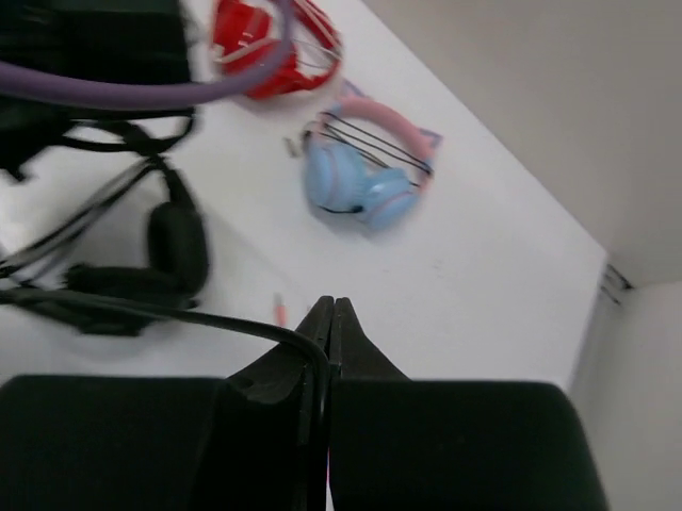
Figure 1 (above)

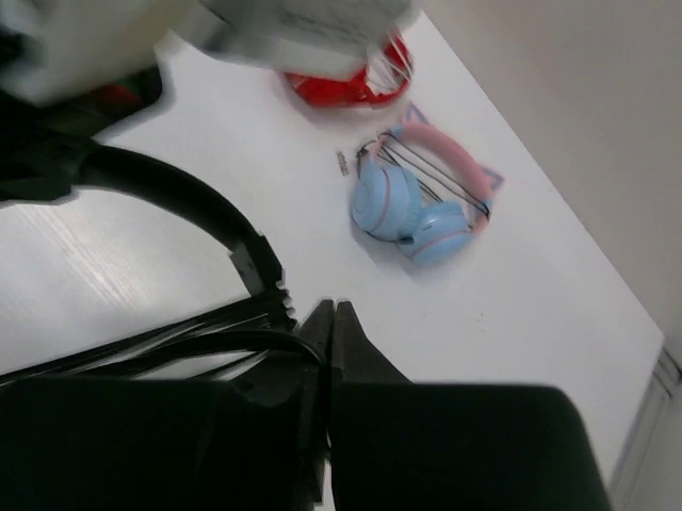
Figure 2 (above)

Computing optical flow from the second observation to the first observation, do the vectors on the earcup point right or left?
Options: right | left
left
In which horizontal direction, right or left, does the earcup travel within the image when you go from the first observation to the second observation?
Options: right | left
right
